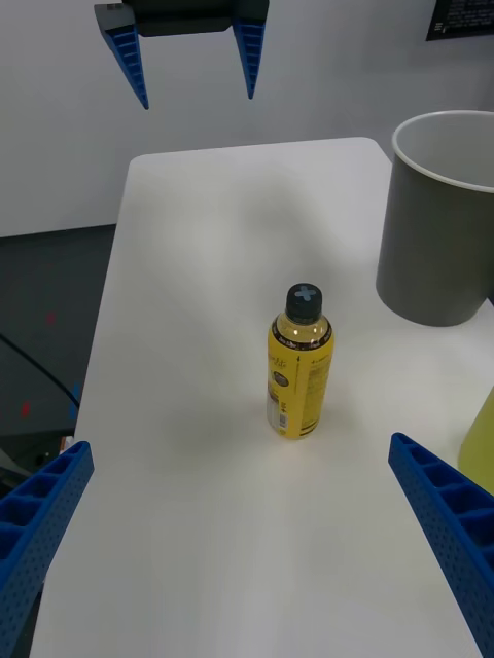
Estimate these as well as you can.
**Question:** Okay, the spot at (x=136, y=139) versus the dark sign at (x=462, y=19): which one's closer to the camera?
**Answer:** The dark sign at (x=462, y=19).

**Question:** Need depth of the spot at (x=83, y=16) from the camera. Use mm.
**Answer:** 1423 millimetres.

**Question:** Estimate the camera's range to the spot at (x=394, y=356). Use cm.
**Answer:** 55.3 centimetres.

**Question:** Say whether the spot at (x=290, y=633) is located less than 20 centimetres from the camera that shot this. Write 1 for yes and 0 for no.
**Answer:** 0

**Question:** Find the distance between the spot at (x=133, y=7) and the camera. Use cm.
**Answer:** 39.1 centimetres.

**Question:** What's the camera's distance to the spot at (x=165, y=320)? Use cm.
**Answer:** 60.4 centimetres.

